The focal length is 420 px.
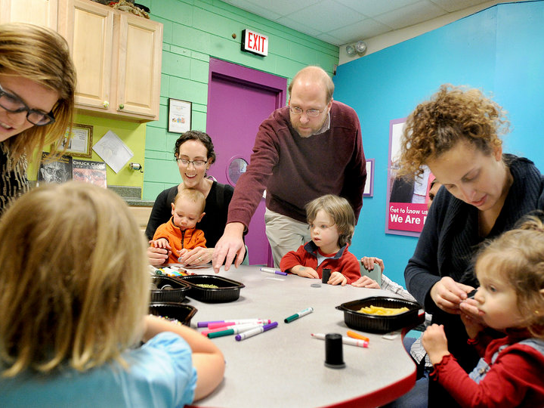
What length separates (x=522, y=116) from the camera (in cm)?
288

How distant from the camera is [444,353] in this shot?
1.01 meters

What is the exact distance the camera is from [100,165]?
346 centimetres

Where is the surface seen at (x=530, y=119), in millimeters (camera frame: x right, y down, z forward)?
(1750, -575, 2836)

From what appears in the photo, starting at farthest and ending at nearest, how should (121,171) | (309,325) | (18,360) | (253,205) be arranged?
1. (121,171)
2. (253,205)
3. (309,325)
4. (18,360)

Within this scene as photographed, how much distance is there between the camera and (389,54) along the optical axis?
13.6 feet

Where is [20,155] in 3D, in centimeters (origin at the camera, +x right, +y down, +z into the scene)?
(-87, -17, 149)

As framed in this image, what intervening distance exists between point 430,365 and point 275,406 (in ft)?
3.42

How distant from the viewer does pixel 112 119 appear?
349 cm

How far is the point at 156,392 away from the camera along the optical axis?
1.93 feet

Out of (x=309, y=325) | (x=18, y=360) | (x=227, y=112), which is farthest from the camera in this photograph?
(x=227, y=112)

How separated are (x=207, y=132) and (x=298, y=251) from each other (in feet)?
7.45

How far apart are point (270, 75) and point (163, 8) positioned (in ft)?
4.13

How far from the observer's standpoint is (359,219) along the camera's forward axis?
4.39 meters

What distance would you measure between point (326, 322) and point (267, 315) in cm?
16

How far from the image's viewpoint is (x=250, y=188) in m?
1.88

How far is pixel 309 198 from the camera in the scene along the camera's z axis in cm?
234

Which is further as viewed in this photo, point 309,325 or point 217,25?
point 217,25

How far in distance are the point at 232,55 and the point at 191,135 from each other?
1.96 m

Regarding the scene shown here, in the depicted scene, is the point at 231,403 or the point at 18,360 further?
the point at 231,403

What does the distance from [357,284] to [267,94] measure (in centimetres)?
326

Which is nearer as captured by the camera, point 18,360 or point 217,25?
point 18,360

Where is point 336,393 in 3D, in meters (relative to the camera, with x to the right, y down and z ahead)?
(0.10, 0.31, 0.68)
